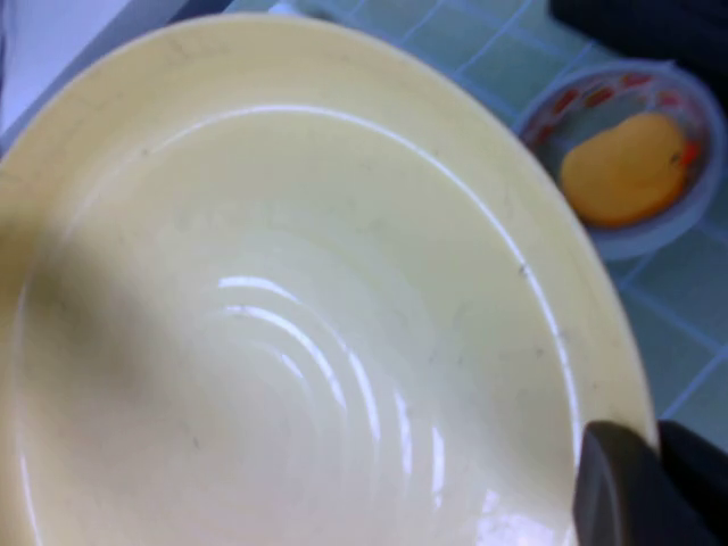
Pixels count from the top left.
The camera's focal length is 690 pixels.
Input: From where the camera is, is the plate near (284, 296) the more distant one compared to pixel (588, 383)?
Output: Yes
